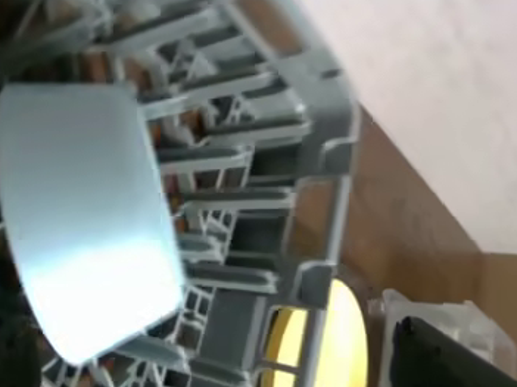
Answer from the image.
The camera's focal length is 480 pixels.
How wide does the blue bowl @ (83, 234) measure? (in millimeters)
roughly 55 millimeters
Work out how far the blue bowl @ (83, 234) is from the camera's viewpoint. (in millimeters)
roughly 159 millimeters
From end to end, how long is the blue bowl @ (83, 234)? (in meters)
roughly 0.102 meters
